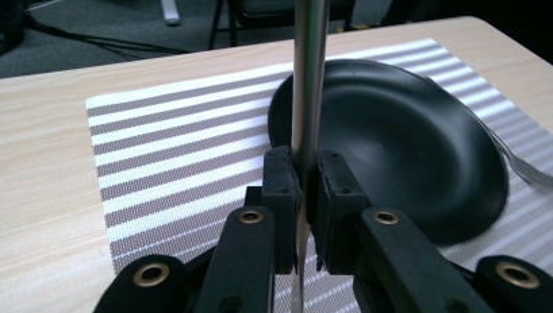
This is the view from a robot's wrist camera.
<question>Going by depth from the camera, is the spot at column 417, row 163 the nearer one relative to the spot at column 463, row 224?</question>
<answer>no</answer>
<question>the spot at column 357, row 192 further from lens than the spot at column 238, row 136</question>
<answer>no</answer>
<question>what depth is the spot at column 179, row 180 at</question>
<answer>0.233 m</answer>
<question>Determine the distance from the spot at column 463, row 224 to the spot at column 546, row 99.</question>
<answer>0.281 m</answer>
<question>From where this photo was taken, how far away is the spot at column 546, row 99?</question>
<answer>0.368 m</answer>
